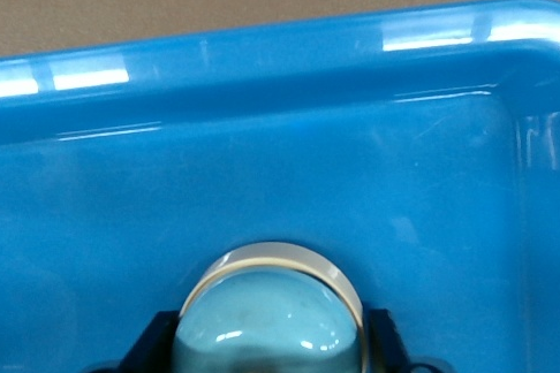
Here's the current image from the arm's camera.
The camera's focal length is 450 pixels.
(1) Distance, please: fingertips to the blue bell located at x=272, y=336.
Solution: 46 millimetres
